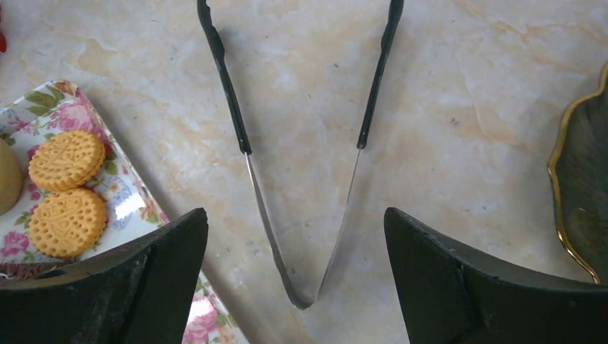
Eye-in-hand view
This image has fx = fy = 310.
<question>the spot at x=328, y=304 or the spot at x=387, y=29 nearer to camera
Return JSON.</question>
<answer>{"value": "spot at x=328, y=304"}</answer>
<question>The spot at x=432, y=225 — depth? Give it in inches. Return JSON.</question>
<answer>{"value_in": 8.4}</answer>
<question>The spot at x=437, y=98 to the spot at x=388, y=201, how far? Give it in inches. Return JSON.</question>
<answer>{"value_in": 3.6}</answer>
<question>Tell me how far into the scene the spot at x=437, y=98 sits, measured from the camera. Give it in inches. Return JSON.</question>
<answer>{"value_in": 9.3}</answer>
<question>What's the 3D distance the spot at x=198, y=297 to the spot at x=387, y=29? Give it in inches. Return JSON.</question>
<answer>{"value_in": 9.7}</answer>
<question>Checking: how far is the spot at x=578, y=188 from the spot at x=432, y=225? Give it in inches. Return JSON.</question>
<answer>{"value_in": 3.6}</answer>
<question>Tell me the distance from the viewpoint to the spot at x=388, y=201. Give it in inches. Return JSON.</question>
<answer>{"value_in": 8.6}</answer>
